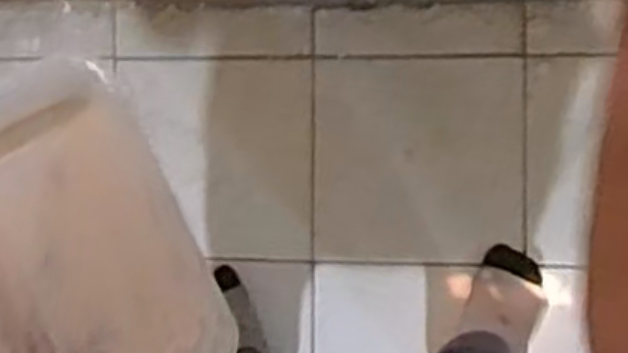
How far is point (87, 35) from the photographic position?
4.702ft

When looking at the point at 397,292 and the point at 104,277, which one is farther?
the point at 397,292

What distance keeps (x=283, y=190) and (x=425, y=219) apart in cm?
20.8

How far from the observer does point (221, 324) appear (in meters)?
0.470

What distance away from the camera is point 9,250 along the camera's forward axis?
18.65 inches

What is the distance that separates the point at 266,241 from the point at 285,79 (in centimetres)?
24.1

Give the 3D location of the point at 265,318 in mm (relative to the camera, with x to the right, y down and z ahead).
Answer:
(-73, 211, 1440)

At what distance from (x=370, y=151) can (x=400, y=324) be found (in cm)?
25.5

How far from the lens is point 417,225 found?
1438 millimetres

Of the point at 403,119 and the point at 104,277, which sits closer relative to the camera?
the point at 104,277

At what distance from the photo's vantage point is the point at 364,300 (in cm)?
144.3

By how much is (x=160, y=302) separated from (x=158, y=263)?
0.019 m

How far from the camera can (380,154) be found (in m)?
1.440

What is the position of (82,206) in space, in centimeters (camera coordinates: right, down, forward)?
(-11.7, 1.5, 48.0)

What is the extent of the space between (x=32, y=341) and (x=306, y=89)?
3.243ft

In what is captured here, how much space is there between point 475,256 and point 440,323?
0.355 ft

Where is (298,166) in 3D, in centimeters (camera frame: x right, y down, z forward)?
(-2.3, -1.5, 143.9)

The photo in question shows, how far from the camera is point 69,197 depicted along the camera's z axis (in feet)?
1.574

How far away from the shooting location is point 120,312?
478mm

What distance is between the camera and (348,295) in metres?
1.444
